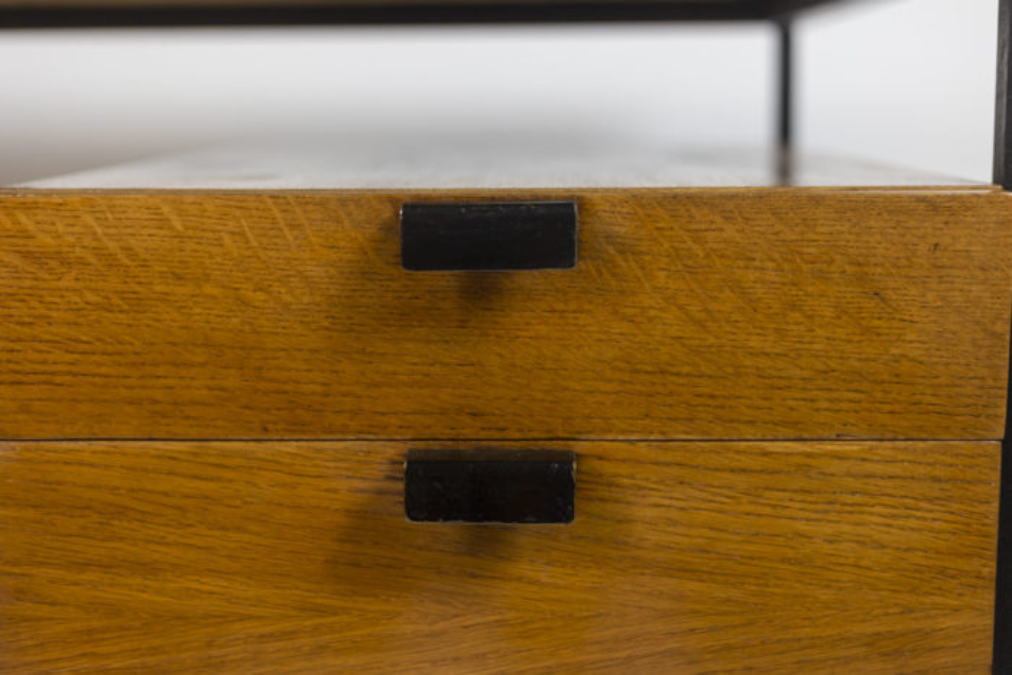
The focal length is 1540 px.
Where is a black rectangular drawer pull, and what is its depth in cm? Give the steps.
Position in the image: (489, 236)
Endpoints: (401, 237), (576, 234)
Apparent size = √((576 - 401)² + (237 - 234)²) = 175 px
True size ≈ 7.5 cm
Distance from the camera = focal length × true size / apparent size = 1540 × 7.5 / 175 = 66.0 cm
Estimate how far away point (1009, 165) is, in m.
0.678
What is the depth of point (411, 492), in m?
0.679
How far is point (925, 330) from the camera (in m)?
0.669
